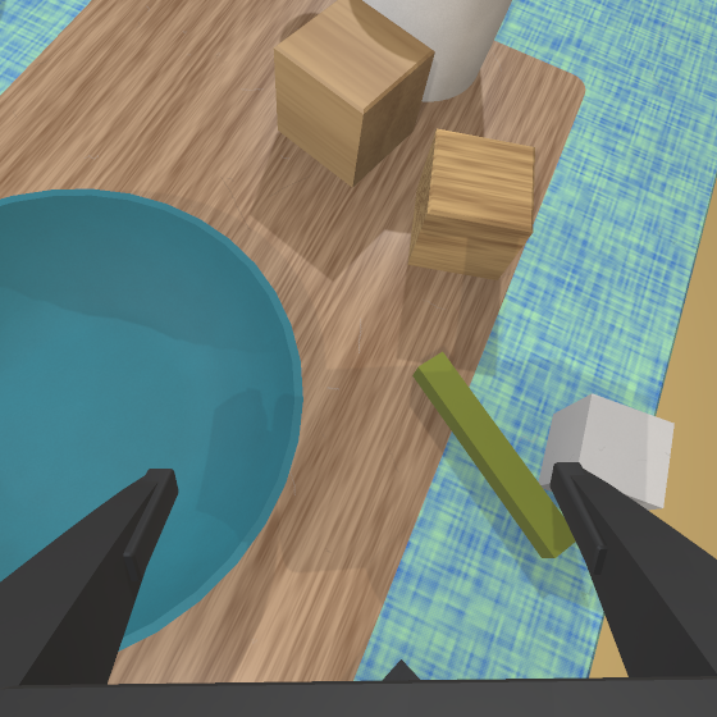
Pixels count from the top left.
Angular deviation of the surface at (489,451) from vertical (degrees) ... 89°
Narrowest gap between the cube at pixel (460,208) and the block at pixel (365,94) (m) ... 0.023 meters
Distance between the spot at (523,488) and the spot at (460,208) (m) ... 0.113 meters
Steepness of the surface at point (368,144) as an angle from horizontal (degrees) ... 90°
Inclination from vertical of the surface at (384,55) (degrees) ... 90°
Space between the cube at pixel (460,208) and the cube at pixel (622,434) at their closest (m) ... 0.066 meters
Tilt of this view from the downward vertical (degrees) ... 21°
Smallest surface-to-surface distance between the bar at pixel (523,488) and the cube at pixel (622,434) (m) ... 0.004 meters
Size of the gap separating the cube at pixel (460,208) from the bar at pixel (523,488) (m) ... 0.045 meters
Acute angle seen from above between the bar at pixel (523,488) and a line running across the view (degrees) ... 56°
